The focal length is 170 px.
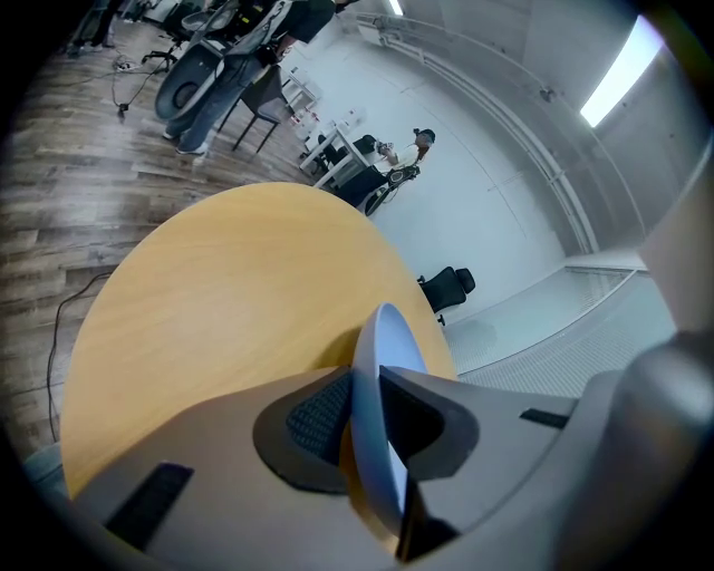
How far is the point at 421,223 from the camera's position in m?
2.31

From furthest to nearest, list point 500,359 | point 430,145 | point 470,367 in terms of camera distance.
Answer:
point 430,145, point 470,367, point 500,359

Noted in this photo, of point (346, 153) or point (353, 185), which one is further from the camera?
point (346, 153)

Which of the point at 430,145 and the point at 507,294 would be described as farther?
the point at 507,294

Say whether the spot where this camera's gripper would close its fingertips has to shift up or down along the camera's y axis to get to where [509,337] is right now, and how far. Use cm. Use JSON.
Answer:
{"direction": "down", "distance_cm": 37.0}

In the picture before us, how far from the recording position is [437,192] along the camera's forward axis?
2165 millimetres

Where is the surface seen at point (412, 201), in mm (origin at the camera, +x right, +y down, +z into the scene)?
(789, -1254, 2334)

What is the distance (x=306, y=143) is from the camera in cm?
268.7

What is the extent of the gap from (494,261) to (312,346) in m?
2.59

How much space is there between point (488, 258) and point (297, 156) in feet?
10.23

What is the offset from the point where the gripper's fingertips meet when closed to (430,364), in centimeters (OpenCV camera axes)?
(15.9, 13.6, 25.3)

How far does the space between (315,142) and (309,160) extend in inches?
47.04

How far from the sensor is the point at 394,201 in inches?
96.25

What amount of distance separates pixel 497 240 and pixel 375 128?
8.999ft

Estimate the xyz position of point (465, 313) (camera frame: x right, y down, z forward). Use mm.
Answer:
(1450, 403, 2079)

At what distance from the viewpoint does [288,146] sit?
2052 mm

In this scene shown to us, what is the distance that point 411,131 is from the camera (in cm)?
215.9

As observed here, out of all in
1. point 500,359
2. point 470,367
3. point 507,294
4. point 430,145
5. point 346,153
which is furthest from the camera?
point 346,153

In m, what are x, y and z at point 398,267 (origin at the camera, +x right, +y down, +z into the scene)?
(0.129, -0.058, 0.548)

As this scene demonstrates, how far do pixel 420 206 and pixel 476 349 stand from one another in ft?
6.63

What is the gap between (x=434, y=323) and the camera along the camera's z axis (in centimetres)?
66.2

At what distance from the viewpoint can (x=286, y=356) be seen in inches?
4.21

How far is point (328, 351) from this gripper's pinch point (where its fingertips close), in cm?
4.7

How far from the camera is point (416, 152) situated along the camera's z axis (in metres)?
1.52

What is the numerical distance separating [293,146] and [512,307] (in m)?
3.79

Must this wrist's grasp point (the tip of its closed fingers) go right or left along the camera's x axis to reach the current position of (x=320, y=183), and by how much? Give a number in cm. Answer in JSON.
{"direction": "left", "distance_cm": 50.1}
